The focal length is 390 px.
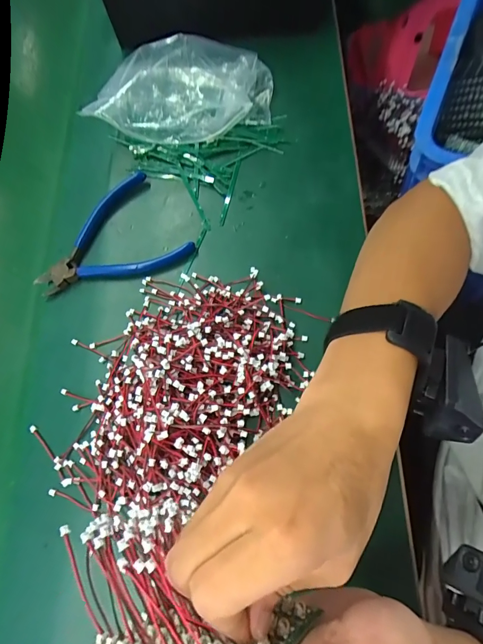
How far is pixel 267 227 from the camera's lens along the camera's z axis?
1.198ft

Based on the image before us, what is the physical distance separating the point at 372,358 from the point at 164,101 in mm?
349

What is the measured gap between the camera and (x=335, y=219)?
1.174 feet

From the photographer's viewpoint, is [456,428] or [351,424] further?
[456,428]

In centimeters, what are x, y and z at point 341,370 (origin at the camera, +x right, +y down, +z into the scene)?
(5.7, 2.8, 22.0)

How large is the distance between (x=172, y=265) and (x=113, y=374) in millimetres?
111

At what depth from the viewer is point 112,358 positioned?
12.86 inches

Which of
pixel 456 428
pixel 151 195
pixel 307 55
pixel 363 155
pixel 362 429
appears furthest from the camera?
pixel 363 155

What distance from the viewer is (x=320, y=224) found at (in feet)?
1.181

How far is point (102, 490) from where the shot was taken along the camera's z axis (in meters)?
0.291

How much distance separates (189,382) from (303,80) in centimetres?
35.7

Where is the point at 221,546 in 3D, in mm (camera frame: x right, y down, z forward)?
(-8, 93, 161)

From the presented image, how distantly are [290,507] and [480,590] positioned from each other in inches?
6.32

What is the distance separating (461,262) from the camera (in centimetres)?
29.9

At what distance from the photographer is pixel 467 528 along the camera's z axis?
0.359 meters

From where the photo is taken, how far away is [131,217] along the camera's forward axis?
0.383m

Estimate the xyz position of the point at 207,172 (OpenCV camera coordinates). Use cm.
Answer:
(-3.4, -15.1, 38.8)

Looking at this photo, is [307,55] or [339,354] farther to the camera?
[307,55]

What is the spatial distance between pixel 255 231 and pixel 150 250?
101mm

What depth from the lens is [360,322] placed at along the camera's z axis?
0.783 ft

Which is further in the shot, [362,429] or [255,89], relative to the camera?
[255,89]

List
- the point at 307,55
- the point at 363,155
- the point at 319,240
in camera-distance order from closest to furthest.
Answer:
the point at 319,240, the point at 307,55, the point at 363,155

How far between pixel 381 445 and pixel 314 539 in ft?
0.209
